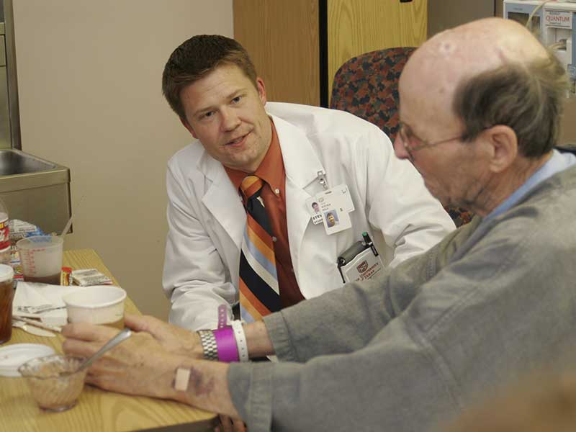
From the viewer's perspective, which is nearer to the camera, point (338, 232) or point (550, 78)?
point (550, 78)

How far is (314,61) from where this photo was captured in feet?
10.5

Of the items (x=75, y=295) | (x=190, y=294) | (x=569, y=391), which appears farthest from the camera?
(x=190, y=294)

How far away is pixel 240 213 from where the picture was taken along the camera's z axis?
2.16 m

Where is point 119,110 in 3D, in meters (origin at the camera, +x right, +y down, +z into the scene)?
(-0.72, -0.45, 3.42)

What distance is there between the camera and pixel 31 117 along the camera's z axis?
3.28 meters

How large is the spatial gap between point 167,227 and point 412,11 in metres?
1.42

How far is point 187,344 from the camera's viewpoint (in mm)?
1431

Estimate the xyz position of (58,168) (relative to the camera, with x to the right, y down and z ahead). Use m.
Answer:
(-0.71, -0.15, 2.46)

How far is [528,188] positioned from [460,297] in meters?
0.26

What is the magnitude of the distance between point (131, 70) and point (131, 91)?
9 centimetres

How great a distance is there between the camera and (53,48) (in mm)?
3258

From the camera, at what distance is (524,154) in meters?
1.28

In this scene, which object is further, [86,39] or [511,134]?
[86,39]

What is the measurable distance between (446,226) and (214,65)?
2.39 feet

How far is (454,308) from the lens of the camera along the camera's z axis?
1136 mm

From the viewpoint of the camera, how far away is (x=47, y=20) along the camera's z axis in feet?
10.6

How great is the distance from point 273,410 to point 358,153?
107cm

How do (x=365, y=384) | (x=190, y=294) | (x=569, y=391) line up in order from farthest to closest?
(x=190, y=294) → (x=365, y=384) → (x=569, y=391)

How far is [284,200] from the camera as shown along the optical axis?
83.8 inches

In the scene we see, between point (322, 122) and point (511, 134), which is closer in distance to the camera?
point (511, 134)

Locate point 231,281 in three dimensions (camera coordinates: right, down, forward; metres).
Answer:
(-0.16, 0.18, 2.22)

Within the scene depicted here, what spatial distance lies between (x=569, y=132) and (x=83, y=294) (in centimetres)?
170
